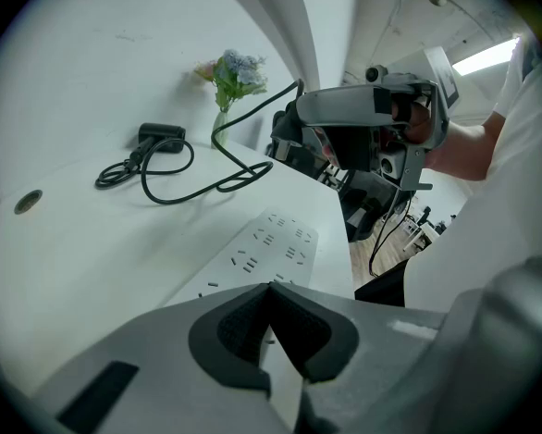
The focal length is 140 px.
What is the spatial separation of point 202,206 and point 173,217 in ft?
0.162

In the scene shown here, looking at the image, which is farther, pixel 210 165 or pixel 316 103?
pixel 210 165

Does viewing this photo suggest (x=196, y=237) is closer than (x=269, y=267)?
No

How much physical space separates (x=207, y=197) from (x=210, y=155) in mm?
242

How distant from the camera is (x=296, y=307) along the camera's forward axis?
78mm

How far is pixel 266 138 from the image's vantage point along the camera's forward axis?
44.25 inches

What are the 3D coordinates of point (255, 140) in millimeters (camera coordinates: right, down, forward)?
(-117, -587, 975)

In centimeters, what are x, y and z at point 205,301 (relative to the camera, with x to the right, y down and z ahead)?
(-4.1, 5.4, 7.8)

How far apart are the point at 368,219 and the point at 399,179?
110.5cm

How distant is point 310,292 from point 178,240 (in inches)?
6.12

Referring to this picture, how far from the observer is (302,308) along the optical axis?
0.073 meters

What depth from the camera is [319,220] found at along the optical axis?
1.037 feet

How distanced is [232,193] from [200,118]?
16.99 inches

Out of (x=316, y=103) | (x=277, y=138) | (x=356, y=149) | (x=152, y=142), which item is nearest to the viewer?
(x=316, y=103)

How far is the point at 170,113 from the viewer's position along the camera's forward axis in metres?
0.324

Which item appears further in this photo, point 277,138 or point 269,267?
point 269,267

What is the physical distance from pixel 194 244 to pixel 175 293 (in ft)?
0.207

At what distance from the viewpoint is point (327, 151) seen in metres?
0.145

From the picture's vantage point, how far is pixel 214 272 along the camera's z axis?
0.110 meters

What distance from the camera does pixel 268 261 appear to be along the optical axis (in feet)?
0.456

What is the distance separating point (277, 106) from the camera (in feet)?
3.174

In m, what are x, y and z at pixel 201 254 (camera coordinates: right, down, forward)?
(-0.081, 0.045, 0.151)

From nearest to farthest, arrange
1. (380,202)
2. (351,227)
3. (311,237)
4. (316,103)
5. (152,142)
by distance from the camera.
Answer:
(316,103) < (311,237) < (152,142) < (380,202) < (351,227)
